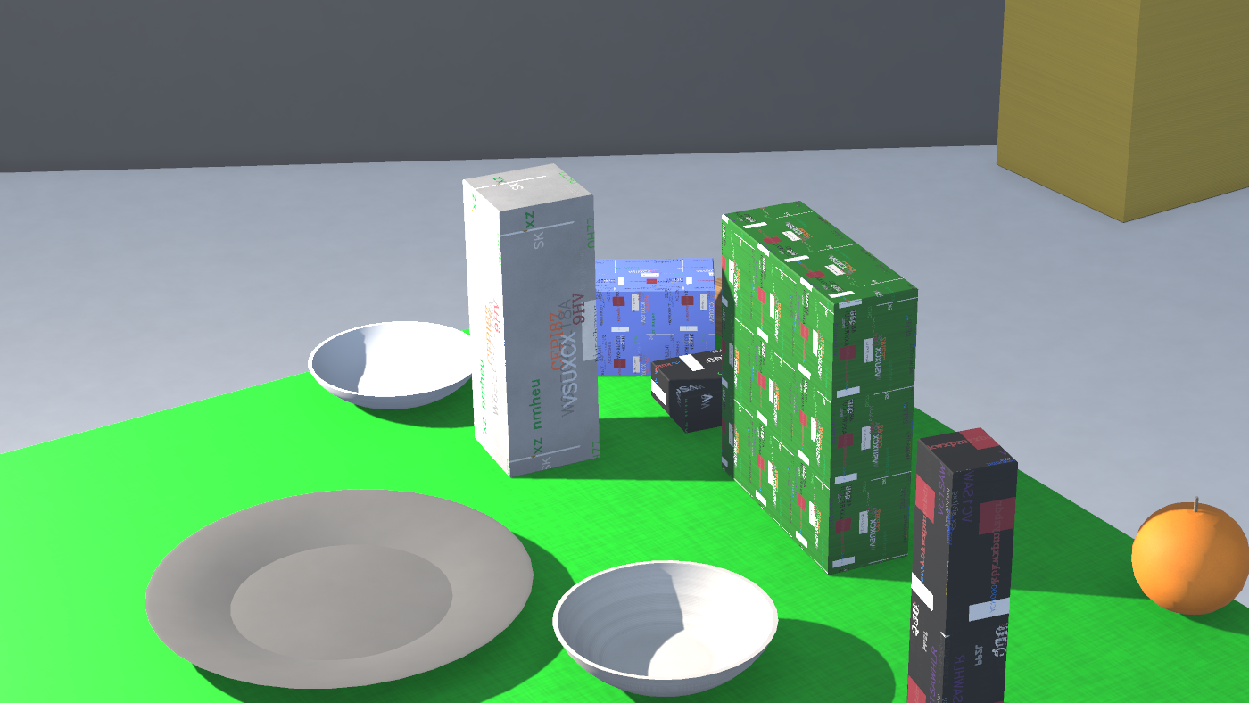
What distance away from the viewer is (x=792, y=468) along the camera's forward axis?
5.339 ft

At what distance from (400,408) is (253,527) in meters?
0.202

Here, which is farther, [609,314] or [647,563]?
[609,314]

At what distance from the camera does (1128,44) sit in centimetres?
431.9

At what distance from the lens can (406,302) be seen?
418.2 cm

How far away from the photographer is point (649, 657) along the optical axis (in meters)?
1.513

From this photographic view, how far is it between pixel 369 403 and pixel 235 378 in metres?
2.162

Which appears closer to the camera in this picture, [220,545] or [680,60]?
[220,545]

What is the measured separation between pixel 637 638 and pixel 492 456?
0.271 m

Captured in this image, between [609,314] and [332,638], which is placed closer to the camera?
[332,638]

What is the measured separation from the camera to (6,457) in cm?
177.8

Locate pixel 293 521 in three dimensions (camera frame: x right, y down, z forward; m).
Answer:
(-0.226, 0.116, 1.660)

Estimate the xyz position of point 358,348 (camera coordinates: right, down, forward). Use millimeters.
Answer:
(-208, -2, 1899)

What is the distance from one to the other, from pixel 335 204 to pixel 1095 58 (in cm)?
143.3

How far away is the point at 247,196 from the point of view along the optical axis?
15.222 feet

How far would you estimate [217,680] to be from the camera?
1505 millimetres

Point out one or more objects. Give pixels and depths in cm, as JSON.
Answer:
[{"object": "box", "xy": [818, 384], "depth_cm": 156.5}]

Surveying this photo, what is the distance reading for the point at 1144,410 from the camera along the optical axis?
3.770 meters
